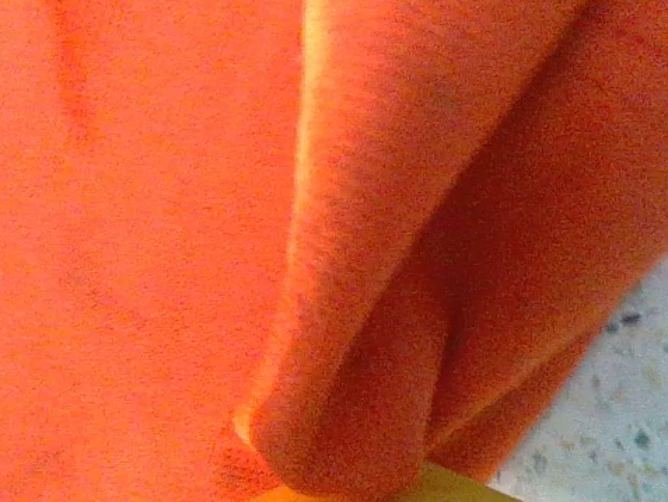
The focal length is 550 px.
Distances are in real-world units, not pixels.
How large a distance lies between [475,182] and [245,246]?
0.165 ft

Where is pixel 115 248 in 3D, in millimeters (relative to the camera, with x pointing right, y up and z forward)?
(-50, 0, 129)

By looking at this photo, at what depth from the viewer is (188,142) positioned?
0.121 m

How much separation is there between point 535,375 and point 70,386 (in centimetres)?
10.9

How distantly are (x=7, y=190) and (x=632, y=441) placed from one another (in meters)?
0.146

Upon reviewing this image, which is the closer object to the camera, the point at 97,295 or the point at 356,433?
the point at 356,433

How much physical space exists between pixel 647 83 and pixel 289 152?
0.065m

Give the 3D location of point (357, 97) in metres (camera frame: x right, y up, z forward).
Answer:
(0.004, 0.022, 0.080)

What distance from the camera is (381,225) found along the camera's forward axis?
8.2cm

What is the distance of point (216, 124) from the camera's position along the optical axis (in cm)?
11.8

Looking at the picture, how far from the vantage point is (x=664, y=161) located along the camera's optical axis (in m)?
0.083

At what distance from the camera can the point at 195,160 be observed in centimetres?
12.0

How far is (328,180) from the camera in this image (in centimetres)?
8.2

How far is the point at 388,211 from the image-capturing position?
0.082 meters

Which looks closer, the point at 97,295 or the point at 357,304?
the point at 357,304

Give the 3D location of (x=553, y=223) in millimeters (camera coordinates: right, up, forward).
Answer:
(36, 5, 88)

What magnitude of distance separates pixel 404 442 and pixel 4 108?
0.399 feet

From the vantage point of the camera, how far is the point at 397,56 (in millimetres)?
79

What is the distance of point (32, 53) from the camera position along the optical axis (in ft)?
0.434

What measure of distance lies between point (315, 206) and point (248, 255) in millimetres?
37

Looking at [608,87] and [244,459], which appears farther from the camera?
[244,459]
